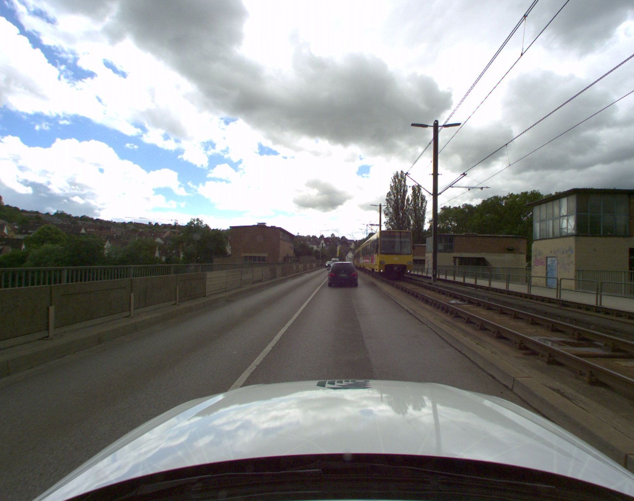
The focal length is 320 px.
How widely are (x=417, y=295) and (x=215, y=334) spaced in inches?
321

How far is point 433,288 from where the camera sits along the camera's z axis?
15563 millimetres

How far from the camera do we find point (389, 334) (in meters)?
6.60

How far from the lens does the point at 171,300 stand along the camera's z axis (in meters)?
9.75

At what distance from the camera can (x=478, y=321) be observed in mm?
6937

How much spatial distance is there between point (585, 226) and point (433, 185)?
27.0 feet

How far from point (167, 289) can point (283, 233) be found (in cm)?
7031

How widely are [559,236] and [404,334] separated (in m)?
16.8

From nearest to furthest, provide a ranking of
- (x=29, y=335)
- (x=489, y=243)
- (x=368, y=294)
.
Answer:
(x=29, y=335)
(x=368, y=294)
(x=489, y=243)

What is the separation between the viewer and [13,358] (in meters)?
4.85

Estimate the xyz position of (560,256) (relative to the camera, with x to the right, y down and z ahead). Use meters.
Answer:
(13.92, 0.33, 17.60)

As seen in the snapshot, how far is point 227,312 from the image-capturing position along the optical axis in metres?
10.1

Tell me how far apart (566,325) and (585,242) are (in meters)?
13.8

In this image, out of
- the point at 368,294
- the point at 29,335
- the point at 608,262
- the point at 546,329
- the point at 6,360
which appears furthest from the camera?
the point at 608,262

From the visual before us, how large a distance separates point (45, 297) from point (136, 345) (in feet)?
5.31

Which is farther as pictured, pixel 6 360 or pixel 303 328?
pixel 303 328

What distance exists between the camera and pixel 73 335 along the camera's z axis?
20.3ft

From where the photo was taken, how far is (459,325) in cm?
707

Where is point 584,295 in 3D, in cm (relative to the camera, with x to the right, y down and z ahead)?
(1236, 207, 1409)

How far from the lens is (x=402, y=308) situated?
992 cm

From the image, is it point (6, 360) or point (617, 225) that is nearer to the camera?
point (6, 360)

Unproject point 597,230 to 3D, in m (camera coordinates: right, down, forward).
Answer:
(17.29, -1.20, 18.82)

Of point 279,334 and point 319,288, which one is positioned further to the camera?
point 319,288
